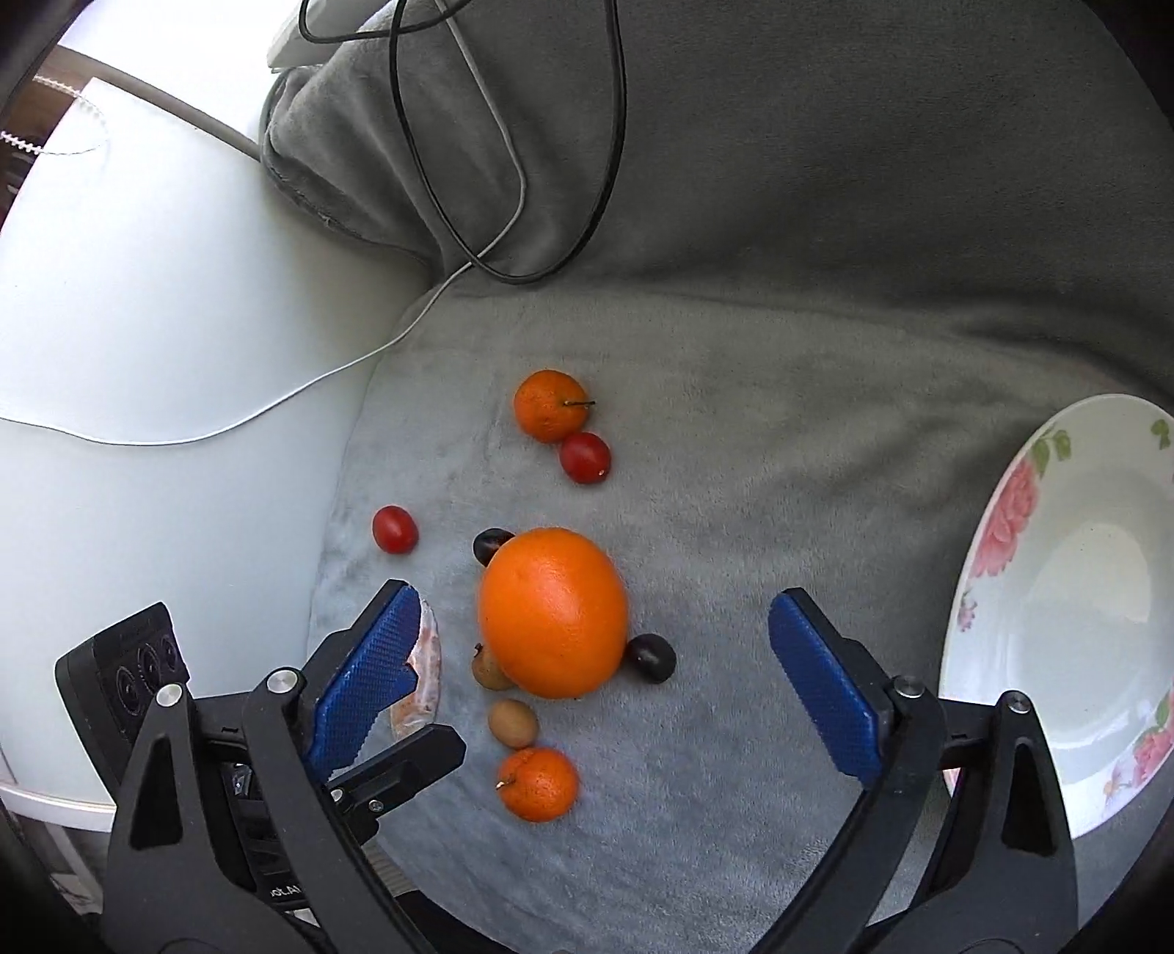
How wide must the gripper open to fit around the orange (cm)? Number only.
6.2
